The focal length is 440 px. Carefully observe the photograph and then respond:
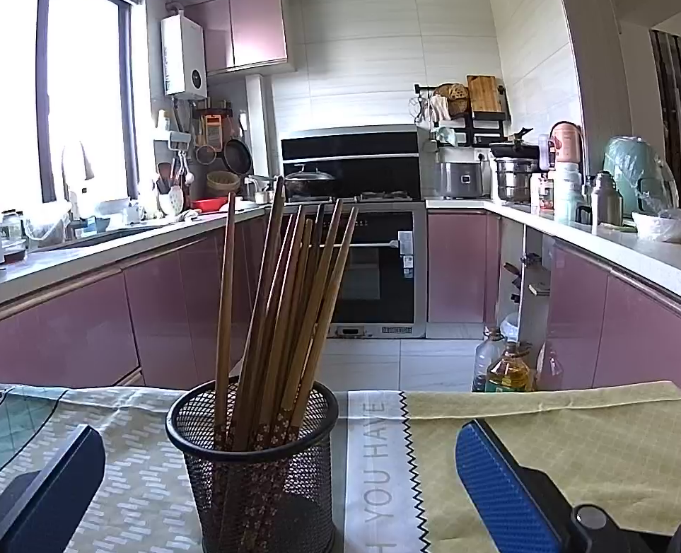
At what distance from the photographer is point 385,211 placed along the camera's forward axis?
2.391 m

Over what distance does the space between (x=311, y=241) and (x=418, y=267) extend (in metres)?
2.193

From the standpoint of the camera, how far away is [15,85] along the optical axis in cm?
131.9

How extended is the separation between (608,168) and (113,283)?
1.791 m

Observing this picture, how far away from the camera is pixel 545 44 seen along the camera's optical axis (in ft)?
5.708

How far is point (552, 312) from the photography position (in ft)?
4.304

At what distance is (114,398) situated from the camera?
0.382 meters

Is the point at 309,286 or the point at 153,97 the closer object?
the point at 309,286

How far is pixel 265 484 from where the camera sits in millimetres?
186

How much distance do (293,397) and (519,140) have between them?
211.1 cm

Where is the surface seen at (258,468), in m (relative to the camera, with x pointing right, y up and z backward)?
(-0.036, -0.088, -0.182)

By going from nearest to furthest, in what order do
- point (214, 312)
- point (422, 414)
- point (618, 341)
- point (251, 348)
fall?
1. point (251, 348)
2. point (422, 414)
3. point (618, 341)
4. point (214, 312)

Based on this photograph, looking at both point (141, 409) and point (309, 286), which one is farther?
point (141, 409)

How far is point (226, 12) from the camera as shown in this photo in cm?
248.2

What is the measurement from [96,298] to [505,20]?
107.09 inches

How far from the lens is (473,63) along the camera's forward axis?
2.648m

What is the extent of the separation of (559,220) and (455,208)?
3.554 feet

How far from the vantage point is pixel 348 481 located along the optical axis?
29.1 centimetres

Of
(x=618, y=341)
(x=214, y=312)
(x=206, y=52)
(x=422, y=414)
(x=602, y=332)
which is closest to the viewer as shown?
(x=422, y=414)

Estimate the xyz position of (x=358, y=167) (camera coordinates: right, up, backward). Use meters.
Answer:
(0.125, 0.700, -2.753)

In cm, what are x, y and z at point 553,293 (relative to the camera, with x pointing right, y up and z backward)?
(69.6, -4.3, -129.4)

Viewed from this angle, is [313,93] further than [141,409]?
Yes

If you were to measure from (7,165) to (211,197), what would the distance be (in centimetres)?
149.2
